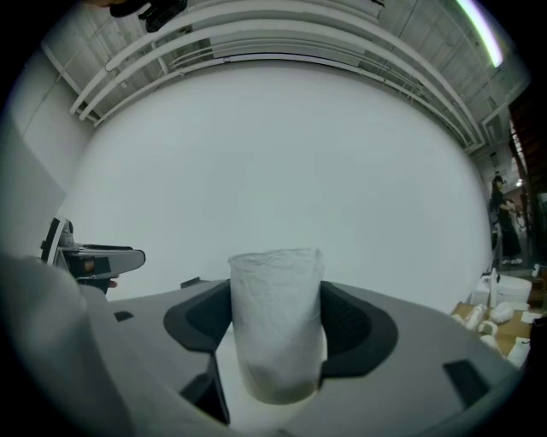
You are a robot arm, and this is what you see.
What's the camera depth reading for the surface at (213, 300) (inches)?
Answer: 2.9 in.
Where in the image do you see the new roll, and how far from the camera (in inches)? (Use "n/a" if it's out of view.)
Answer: (275, 325), 3.1 in
